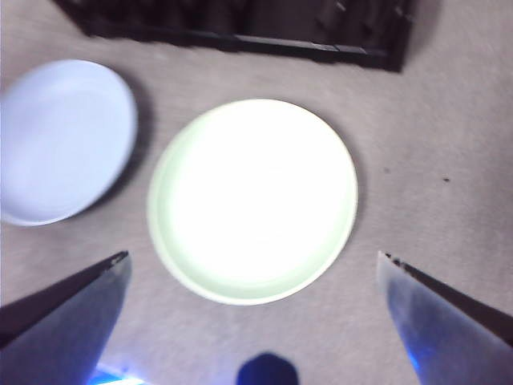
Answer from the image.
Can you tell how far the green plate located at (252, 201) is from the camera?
Estimated at 0.364 meters.
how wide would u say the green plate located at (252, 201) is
About 0.214 meters, judging by the image.
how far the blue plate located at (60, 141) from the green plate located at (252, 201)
Straight line: 0.247 meters.
